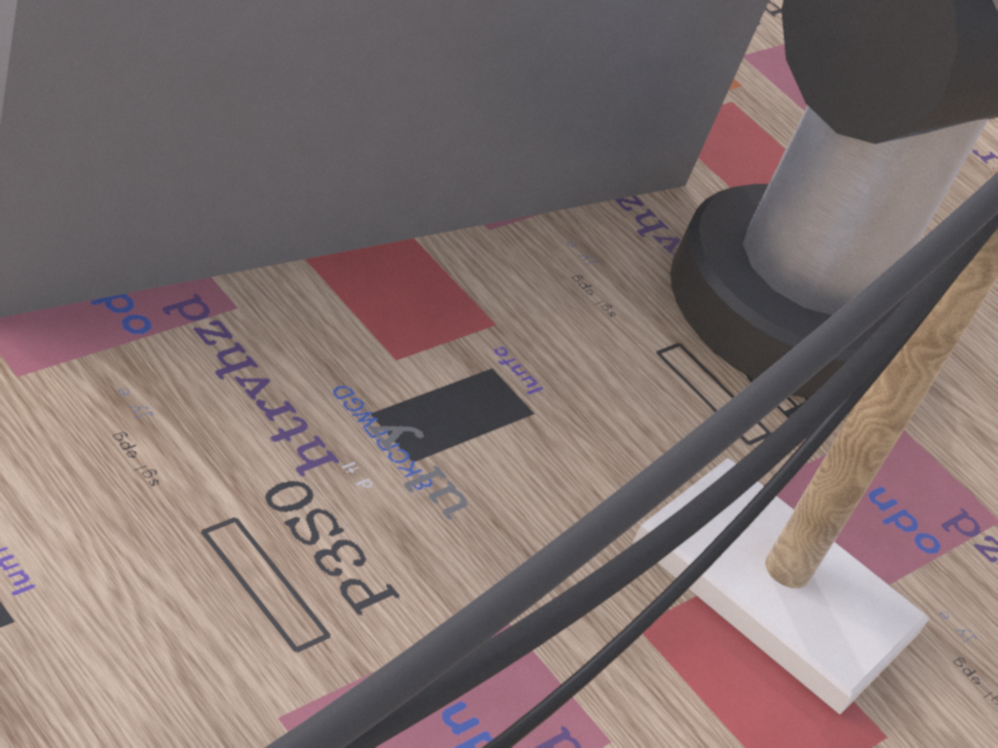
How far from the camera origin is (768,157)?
106.0cm

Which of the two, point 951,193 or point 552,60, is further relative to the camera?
point 951,193

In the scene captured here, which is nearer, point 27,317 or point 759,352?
point 27,317

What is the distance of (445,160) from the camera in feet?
2.913

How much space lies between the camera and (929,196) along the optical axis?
86.8 centimetres

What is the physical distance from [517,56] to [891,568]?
0.287 m

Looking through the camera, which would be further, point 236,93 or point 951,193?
point 951,193

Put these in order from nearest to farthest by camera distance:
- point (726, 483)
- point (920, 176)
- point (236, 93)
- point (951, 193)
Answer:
point (726, 483)
point (236, 93)
point (920, 176)
point (951, 193)

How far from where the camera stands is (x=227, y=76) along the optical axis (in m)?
0.771

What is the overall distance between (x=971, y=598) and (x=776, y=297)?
0.557 feet

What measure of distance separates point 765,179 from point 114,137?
1.358ft

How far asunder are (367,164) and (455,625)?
423mm

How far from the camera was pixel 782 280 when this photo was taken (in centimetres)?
90.7

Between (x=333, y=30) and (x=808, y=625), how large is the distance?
317mm

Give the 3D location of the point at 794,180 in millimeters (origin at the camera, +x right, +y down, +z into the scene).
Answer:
(139, -91, 884)

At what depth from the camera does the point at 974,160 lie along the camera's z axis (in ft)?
3.683

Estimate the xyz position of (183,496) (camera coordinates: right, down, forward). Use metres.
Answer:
(-0.127, 0.049, 0.758)

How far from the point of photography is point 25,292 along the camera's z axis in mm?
797

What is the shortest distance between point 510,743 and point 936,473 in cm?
38.2

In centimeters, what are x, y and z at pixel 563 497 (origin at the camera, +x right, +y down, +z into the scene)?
(2.8, 5.4, 81.9)

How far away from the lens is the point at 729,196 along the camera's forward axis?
958 mm

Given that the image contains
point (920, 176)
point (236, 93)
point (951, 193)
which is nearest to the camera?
point (236, 93)

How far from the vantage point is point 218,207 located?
32.48 inches
